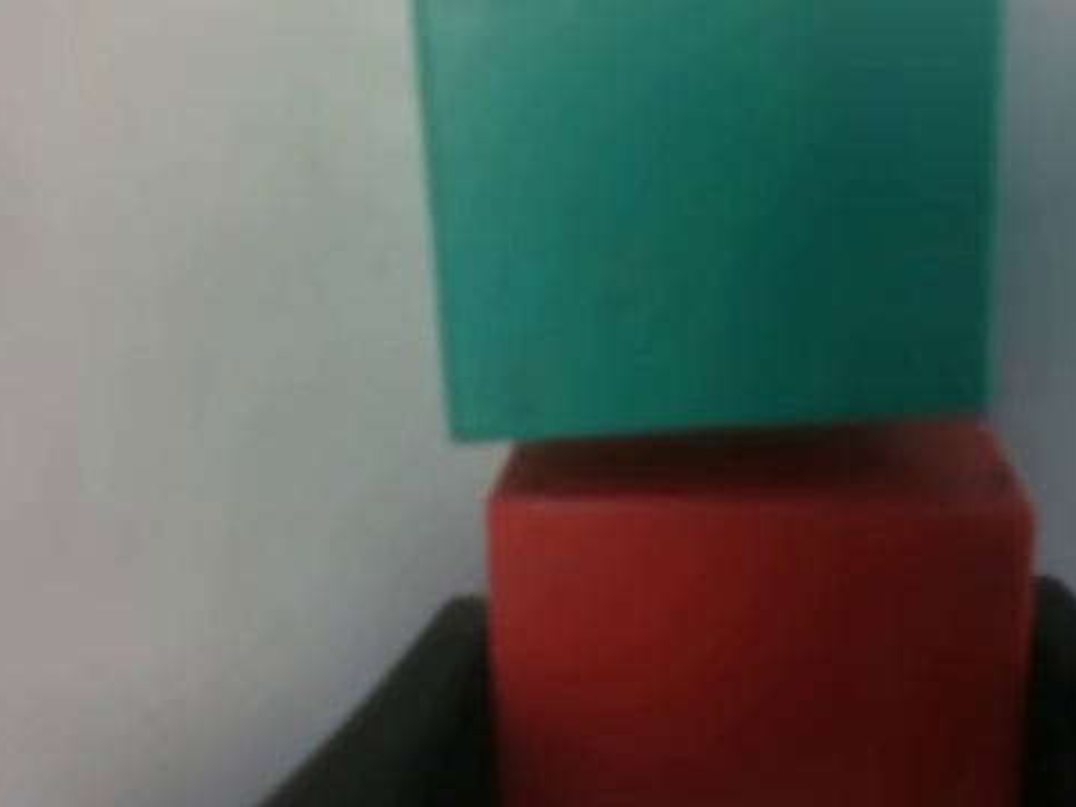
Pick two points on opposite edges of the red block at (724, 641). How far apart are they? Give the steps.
Real size ≈ 4.1 cm
Edges: (492, 641), (1027, 641)
Apparent size = 1027 − 492 = 535 px
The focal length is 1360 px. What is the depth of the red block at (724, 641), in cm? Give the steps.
Depth = focal length × real size / apparent size = 1360 × 4.1 / 535 = 10.4 cm
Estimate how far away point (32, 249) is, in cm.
12.6
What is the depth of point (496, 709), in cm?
10.7
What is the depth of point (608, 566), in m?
0.102
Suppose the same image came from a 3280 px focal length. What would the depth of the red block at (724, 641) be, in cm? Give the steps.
Depth = focal length × real size / apparent size = 3280 × 4.1 / 535 = 25.1 cm
